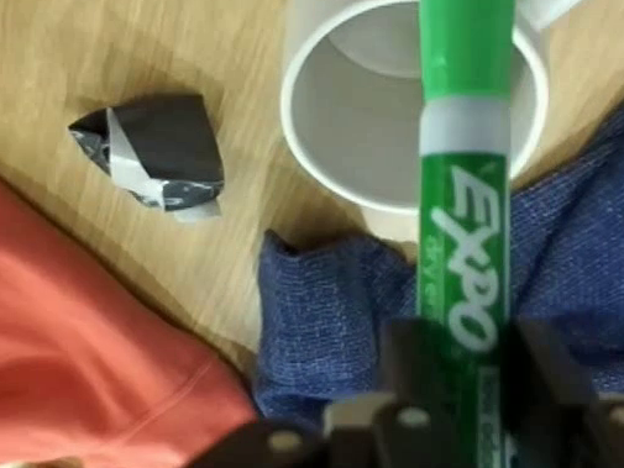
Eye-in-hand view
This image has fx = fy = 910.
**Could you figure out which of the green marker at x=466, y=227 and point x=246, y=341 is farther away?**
point x=246, y=341

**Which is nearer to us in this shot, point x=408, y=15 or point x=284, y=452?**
point x=284, y=452

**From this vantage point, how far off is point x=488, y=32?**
169 millimeters

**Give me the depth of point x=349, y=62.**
400 millimeters

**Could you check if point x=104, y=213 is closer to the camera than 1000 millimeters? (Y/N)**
Y

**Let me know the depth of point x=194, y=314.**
531 millimeters

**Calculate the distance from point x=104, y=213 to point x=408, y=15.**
196 millimeters

